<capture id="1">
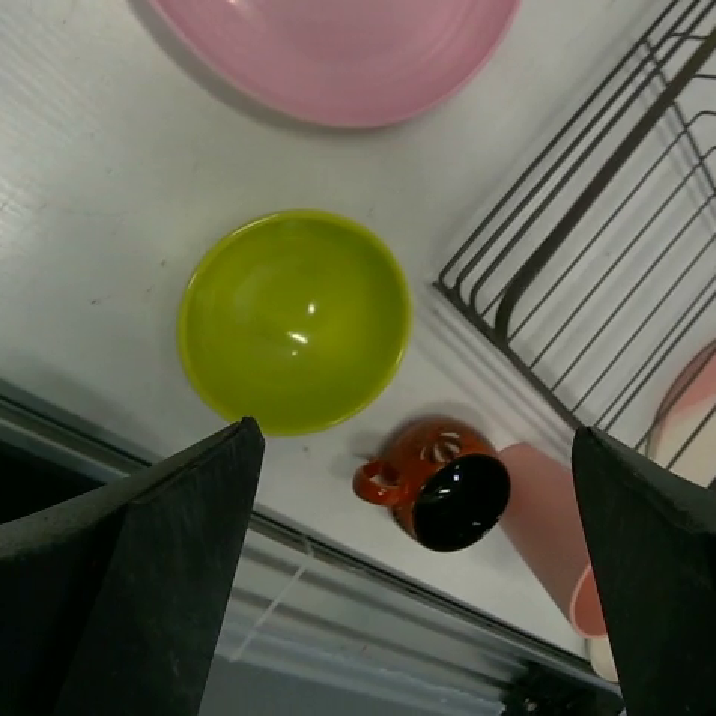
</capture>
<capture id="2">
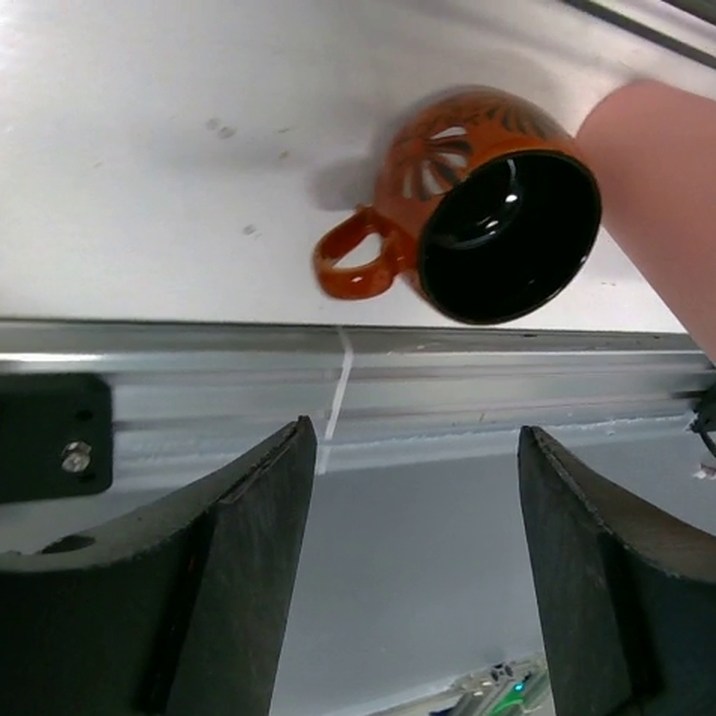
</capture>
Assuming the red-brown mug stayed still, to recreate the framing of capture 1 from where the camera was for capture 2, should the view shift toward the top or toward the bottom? toward the top
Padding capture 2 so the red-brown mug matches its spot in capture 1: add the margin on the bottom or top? top
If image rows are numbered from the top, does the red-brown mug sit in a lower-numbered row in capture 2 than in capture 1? yes
